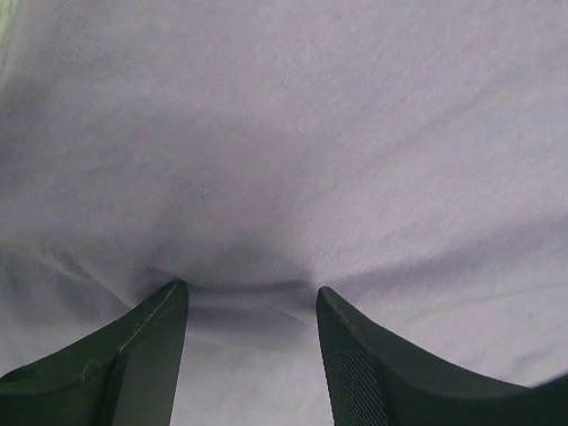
Q1. Tell me the sideways offset of the t-shirt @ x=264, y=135 relative to the end effector.
A1. right 0.5 cm

Q2. What's the approach-axis offset to the t-shirt from the fingertips?
A2. 2.4 cm

